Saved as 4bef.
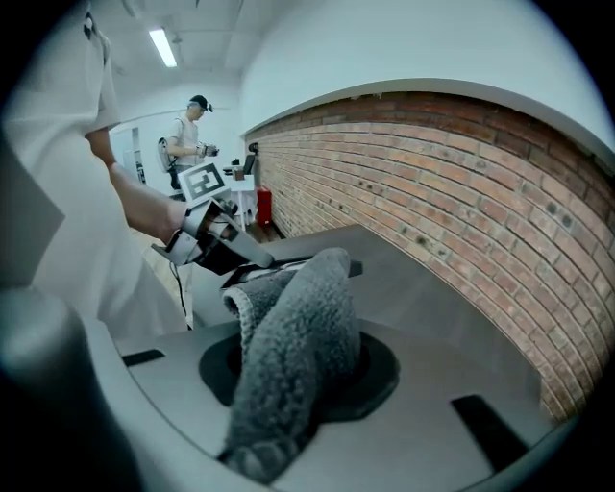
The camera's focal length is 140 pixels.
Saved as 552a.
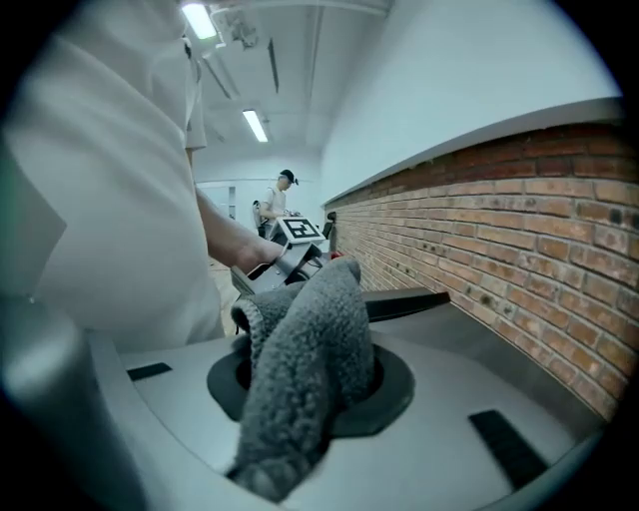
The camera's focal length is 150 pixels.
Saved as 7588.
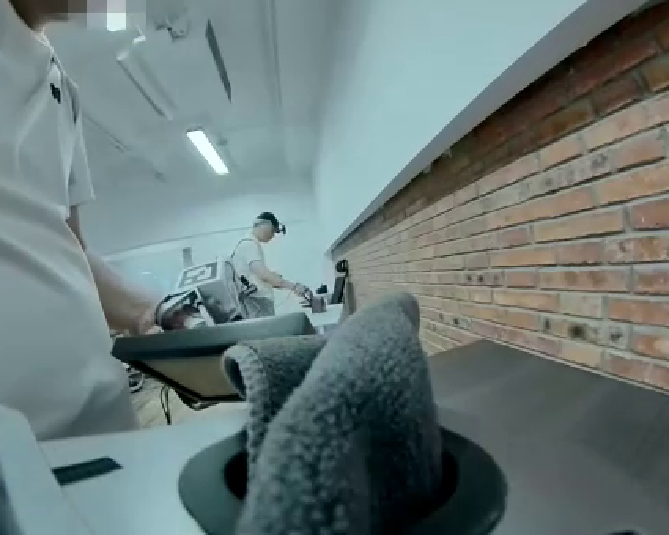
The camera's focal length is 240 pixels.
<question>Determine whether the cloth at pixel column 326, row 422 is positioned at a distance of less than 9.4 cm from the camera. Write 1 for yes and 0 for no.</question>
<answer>1</answer>
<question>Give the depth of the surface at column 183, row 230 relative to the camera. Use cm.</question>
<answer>368.7 cm.</answer>
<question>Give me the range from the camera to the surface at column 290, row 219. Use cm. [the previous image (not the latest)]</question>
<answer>The depth is 25.2 cm.</answer>
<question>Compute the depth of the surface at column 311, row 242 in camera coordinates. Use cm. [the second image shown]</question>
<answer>Around 22.6 cm.</answer>
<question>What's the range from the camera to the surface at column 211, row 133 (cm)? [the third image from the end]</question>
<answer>Its depth is about 237.8 cm.</answer>
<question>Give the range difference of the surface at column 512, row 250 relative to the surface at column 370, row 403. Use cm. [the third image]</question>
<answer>The surface at column 512, row 250 is 52.3 cm farther back.</answer>
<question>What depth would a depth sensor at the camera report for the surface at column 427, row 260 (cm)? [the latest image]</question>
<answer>Depth: 109.2 cm.</answer>
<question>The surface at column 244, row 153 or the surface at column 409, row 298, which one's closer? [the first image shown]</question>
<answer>It looks like the surface at column 409, row 298 is nearer.</answer>
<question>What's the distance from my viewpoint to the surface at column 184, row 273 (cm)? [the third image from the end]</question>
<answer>Around 126.2 cm.</answer>
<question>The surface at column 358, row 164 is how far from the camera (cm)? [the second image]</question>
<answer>130.5 cm from the camera.</answer>
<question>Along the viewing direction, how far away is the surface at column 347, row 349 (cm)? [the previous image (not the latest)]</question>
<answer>Around 6.5 cm.</answer>
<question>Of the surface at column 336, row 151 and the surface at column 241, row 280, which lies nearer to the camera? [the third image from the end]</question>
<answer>The surface at column 241, row 280 is in front.</answer>
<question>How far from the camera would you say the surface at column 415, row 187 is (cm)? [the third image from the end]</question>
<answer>Close to 50.7 cm.</answer>
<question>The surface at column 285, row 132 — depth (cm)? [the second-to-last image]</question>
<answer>About 275.8 cm.</answer>
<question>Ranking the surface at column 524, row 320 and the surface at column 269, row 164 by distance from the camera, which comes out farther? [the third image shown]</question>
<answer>The surface at column 269, row 164 is the farther one.</answer>
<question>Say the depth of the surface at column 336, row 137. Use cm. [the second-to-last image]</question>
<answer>About 199.9 cm.</answer>
